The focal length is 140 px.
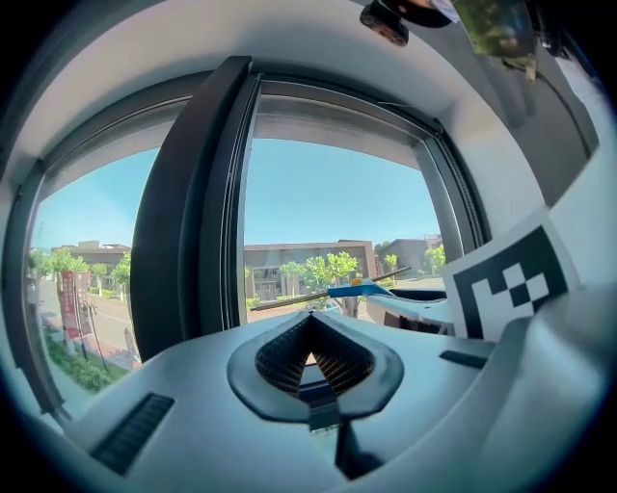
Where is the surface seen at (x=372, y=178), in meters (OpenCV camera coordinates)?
(0.272, -0.276, 0.554)

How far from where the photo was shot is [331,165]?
0.514 metres

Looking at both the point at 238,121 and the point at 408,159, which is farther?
the point at 408,159

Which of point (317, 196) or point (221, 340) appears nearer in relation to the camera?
point (221, 340)

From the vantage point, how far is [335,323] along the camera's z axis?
0.278ft

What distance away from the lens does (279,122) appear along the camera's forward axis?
44.9cm

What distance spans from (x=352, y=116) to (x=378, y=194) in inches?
13.33

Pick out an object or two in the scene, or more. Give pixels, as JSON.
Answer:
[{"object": "squeegee", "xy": [359, 286]}]

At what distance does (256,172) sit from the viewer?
17.17 inches

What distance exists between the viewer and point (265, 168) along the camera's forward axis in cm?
44.4

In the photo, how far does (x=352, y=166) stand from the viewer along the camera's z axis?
0.535 m

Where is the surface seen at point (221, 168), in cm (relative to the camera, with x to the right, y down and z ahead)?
(-13.3, -11.6, 19.1)

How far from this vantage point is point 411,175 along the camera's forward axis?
61.2 cm

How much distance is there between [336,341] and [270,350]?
3.8cm

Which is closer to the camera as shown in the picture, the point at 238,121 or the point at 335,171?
the point at 238,121

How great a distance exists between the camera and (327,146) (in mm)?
512

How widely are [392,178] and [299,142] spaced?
440 mm

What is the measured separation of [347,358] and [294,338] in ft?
0.112
